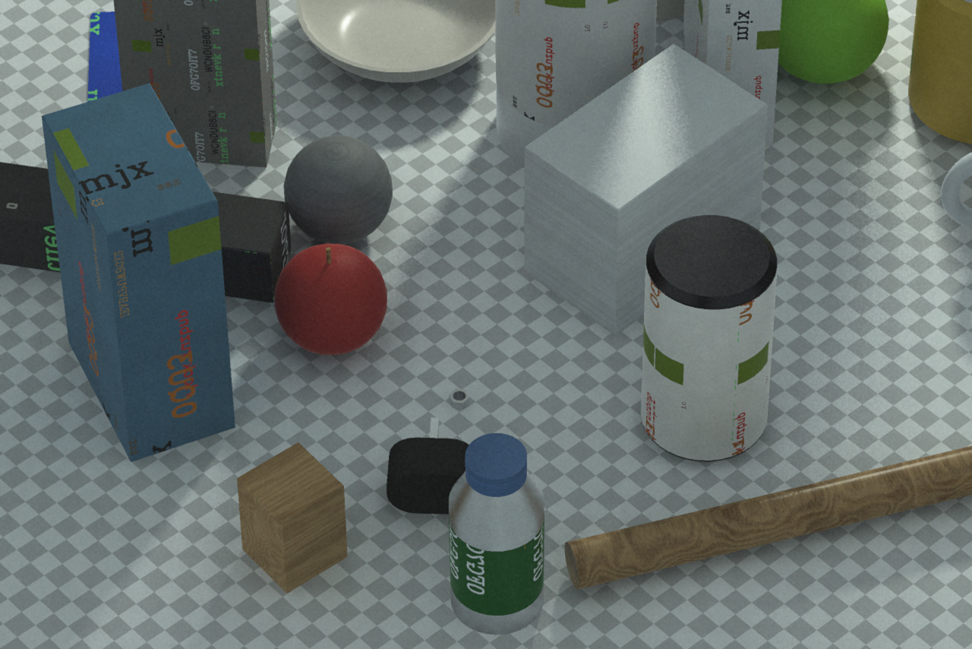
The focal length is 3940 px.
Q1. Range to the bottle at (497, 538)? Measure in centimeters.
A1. The camera is 191cm from the bottle at (497, 538).

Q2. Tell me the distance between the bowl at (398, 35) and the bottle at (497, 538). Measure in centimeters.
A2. Roughly 45cm in a straight line.

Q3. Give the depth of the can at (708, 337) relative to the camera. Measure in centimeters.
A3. Somewhere near 197cm.

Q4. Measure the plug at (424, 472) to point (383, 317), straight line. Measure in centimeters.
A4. approx 12cm

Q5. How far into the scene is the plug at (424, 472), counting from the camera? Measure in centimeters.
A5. Looks like 200cm.

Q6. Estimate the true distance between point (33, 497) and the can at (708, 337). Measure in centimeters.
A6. approx 36cm

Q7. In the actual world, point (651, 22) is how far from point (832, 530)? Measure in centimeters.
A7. My estimate is 31cm.

